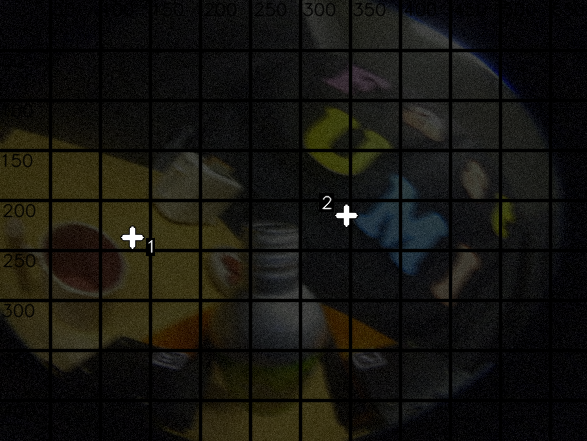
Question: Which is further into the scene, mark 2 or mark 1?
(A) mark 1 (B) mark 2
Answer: (B)

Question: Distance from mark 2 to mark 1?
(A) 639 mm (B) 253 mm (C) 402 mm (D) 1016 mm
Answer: (A)

